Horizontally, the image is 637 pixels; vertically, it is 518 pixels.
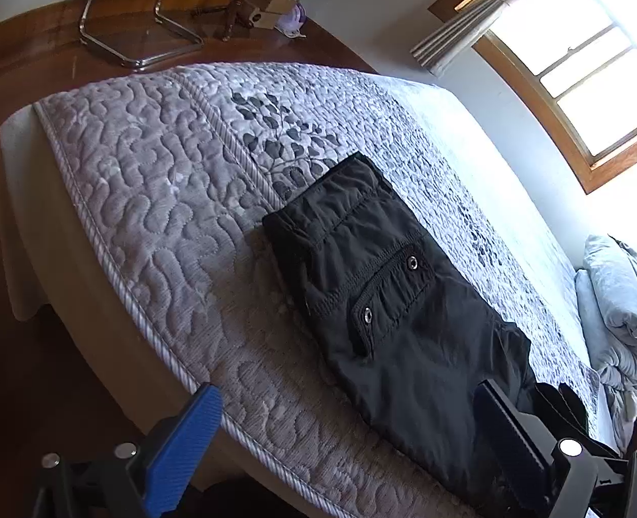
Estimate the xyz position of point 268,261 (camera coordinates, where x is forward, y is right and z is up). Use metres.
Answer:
(0.262, -0.042, -0.001)

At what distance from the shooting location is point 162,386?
0.190m

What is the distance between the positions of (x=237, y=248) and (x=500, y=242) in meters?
0.664

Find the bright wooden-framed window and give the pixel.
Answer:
[602, 65]

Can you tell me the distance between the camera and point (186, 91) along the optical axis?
0.298m

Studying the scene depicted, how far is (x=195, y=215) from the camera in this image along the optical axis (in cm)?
24.2

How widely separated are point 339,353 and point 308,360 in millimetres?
37

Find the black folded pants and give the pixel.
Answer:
(399,314)

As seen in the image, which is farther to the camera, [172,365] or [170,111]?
[170,111]

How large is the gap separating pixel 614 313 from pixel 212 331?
1.552 metres

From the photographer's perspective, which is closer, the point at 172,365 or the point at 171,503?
the point at 171,503

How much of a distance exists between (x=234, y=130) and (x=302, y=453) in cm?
31.4

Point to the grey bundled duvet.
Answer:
(623,303)

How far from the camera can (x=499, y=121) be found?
1.797 meters

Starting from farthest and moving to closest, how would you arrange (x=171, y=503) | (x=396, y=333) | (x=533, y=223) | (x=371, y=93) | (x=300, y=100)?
(x=533, y=223) > (x=371, y=93) > (x=300, y=100) > (x=396, y=333) > (x=171, y=503)

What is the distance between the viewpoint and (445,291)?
0.301m

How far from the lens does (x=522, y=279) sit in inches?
25.85

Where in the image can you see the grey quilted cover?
(155, 191)

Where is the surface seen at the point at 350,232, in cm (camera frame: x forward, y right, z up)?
(26.1, 2.6, 2.3)

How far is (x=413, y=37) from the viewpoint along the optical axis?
1804mm

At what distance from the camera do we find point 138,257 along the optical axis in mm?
202
